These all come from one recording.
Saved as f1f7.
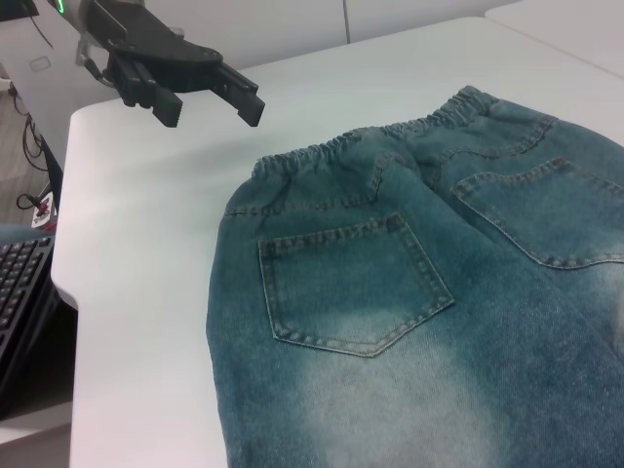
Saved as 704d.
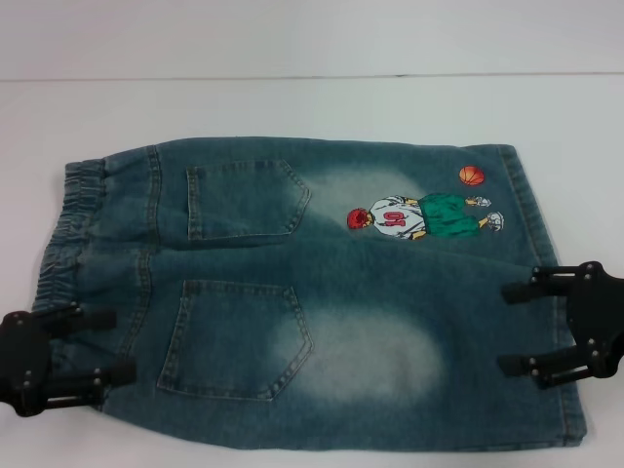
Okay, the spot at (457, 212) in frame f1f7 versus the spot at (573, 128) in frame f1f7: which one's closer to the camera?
the spot at (457, 212) in frame f1f7
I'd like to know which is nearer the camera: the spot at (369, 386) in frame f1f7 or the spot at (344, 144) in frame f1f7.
the spot at (369, 386) in frame f1f7
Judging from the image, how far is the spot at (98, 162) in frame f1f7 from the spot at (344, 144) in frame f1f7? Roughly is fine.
0.28 meters
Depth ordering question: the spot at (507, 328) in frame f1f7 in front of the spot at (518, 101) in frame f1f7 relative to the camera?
yep
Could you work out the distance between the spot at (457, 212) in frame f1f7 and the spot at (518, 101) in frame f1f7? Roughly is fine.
0.22 meters
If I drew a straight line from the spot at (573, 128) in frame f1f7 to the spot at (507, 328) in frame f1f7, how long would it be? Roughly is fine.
0.25 meters
